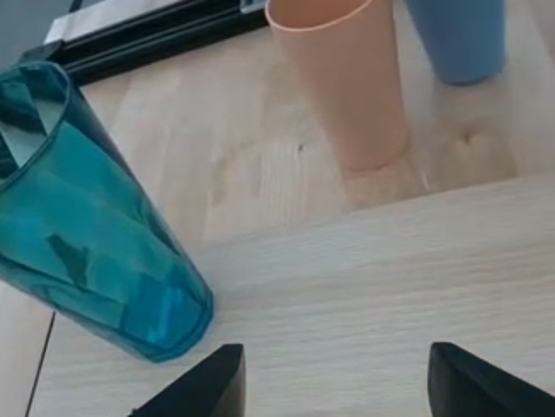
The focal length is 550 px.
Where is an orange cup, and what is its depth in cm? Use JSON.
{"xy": [354, 91], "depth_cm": 35.0}
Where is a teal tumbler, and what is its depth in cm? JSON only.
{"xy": [14, 188], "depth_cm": 19.8}
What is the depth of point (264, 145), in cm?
47.1
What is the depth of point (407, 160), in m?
0.406
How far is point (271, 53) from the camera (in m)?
0.543
